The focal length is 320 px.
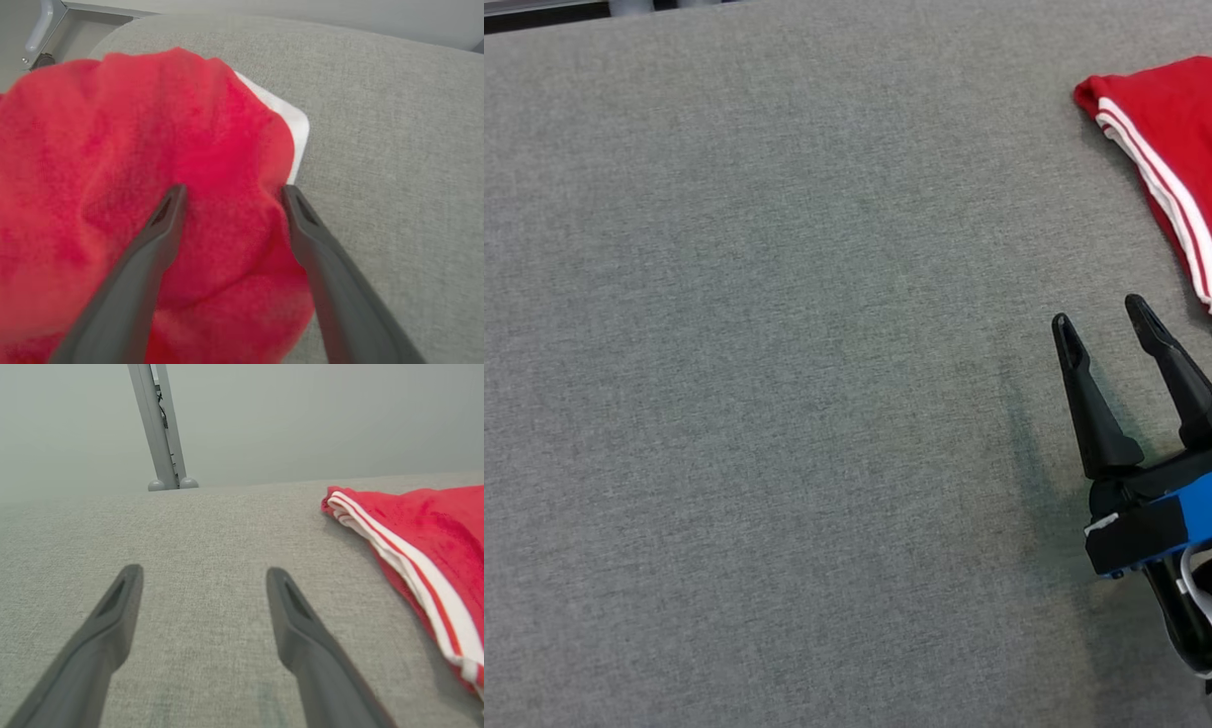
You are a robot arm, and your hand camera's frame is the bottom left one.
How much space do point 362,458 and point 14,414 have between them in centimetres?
68.6

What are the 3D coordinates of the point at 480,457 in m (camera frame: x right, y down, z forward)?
(0.419, -0.155, 0.594)

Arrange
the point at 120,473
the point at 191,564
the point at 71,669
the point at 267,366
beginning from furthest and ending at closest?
the point at 120,473
the point at 267,366
the point at 191,564
the point at 71,669

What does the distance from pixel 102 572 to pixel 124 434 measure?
475 mm

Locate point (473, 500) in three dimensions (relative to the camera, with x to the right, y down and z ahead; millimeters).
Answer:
(153, -30, 223)

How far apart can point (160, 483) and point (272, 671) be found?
58.1cm

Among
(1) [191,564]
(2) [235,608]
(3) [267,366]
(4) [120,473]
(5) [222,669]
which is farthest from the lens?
(4) [120,473]

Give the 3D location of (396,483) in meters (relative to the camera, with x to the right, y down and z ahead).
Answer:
(0.149, -0.061, 0.324)

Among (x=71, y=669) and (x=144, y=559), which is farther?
(x=144, y=559)

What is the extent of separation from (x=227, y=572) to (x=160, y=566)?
0.050m

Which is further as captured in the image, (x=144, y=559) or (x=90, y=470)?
(x=90, y=470)

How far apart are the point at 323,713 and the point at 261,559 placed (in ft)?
0.516

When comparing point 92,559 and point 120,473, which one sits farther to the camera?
point 120,473

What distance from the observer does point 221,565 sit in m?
0.218

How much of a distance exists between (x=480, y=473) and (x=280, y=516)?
0.701ft

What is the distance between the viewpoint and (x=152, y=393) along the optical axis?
570mm

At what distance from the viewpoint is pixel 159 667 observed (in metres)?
0.154

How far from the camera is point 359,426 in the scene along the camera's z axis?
578mm

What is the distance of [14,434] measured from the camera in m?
0.616

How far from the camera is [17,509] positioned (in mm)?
358

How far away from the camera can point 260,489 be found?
33.7 centimetres

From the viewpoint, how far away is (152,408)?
58.3 centimetres

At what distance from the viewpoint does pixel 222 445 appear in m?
0.614
